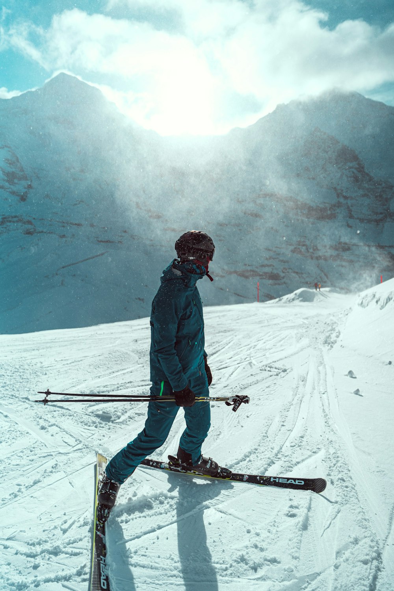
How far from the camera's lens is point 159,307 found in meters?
2.22

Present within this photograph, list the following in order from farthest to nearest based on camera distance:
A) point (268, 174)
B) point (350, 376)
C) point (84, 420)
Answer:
point (268, 174) > point (350, 376) > point (84, 420)

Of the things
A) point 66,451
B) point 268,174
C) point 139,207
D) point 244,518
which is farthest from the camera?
point 268,174

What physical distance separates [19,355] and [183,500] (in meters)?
4.94

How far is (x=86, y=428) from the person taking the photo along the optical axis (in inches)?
140

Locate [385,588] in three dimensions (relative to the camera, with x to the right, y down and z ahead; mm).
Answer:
(1047, 1627, 1762)

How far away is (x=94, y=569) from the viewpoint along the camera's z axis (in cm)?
184

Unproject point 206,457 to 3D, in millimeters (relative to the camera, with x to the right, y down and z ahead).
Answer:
(82, 1435, 2803)

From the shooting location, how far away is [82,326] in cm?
2172

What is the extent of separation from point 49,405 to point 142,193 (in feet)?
129

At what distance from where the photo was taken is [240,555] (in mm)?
1986

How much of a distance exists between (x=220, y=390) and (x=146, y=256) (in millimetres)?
28545

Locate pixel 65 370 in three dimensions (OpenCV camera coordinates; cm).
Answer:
(-225, 129, 543)

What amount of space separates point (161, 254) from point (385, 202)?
37.7 meters

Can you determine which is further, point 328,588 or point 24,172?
point 24,172

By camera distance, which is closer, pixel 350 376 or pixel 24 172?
pixel 350 376

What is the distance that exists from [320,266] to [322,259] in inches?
56.0

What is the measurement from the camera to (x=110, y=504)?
2264mm

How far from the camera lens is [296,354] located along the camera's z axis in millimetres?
6793

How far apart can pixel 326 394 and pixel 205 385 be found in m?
2.68

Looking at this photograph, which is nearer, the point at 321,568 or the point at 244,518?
the point at 321,568

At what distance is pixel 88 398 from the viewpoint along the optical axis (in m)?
4.48

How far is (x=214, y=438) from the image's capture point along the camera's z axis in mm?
3441
